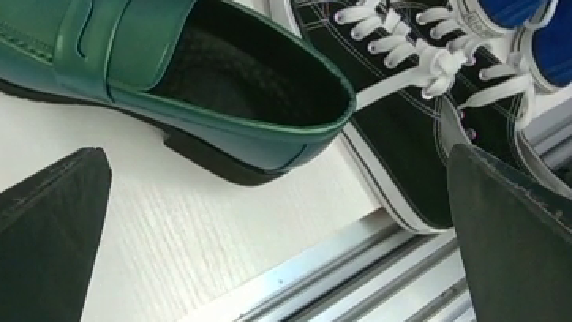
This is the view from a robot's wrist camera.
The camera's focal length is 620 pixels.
**In this gripper-camera shot, is the dark green loafer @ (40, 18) positioned more than 37 centimeters from the fingertips, measured point to point?**
No

**gripper needs to line up with the black sneaker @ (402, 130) — move left or right?**
Right

**To head to the dark green loafer, should the black sneaker move down or up in the image?**
Up

**Moving 9 centimeters along the pointing direction, do the gripper's fingertips overshoot the black sneaker?**
No

